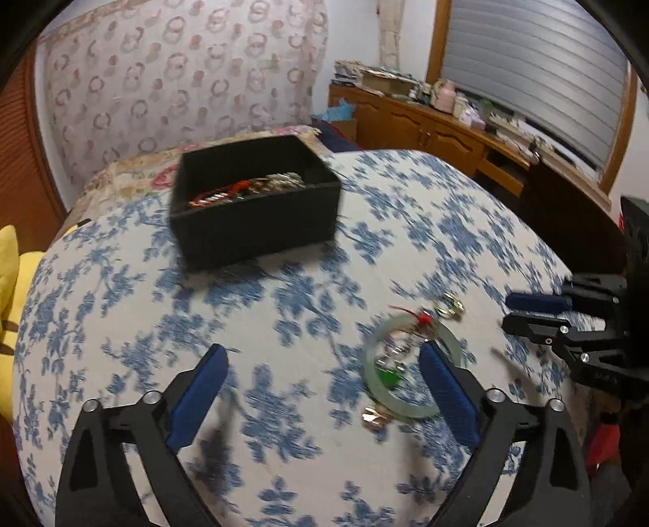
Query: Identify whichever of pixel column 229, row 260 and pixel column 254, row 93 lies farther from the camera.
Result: pixel column 254, row 93
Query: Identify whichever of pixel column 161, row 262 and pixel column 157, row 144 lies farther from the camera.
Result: pixel column 157, row 144
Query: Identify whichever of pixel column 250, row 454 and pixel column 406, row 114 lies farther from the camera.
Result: pixel column 406, row 114
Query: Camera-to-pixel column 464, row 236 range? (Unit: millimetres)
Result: 244
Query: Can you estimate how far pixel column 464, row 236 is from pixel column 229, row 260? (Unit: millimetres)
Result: 240
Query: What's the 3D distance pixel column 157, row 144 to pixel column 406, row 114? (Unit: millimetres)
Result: 1827
